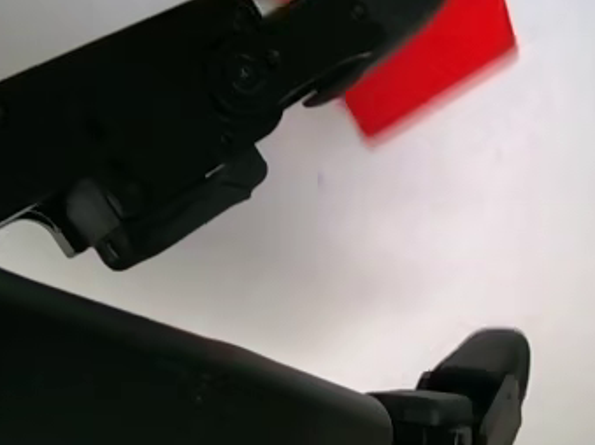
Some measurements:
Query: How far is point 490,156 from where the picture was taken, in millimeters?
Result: In camera coordinates, point 490,156 has a depth of 291 mm.
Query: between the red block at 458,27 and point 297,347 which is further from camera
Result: Between the red block at 458,27 and point 297,347, the greater distance from the camera belongs to point 297,347.
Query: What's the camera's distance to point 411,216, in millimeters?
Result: Point 411,216 is at a depth of 301 mm.
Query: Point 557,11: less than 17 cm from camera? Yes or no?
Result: no
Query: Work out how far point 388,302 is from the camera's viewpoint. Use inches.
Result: The distance between the lens and point 388,302 is 14 in.
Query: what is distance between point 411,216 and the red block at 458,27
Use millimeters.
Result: Going straight from point 411,216 to the red block at 458,27 covers 137 mm.
